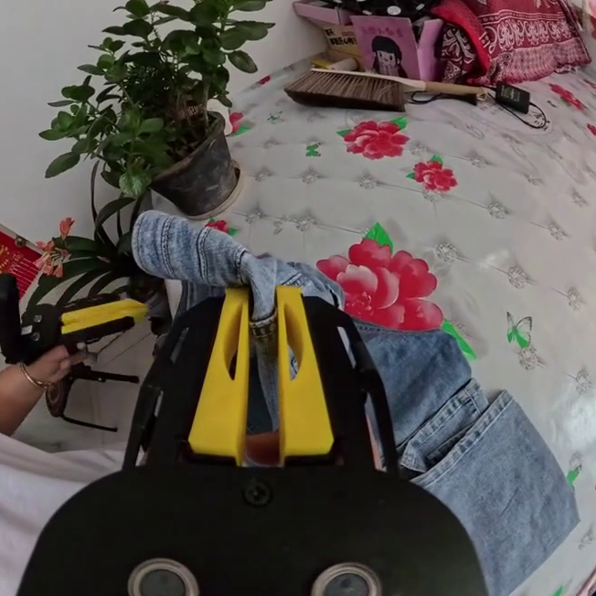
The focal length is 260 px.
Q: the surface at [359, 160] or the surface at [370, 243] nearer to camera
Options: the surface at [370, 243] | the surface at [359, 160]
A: the surface at [370, 243]
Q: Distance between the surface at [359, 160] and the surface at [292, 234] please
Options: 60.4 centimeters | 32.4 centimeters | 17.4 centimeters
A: 32.4 centimeters
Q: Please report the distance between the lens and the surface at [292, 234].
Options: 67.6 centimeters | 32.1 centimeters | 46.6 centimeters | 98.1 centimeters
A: 67.6 centimeters
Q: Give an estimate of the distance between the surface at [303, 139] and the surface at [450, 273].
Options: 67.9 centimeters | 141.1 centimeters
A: 67.9 centimeters
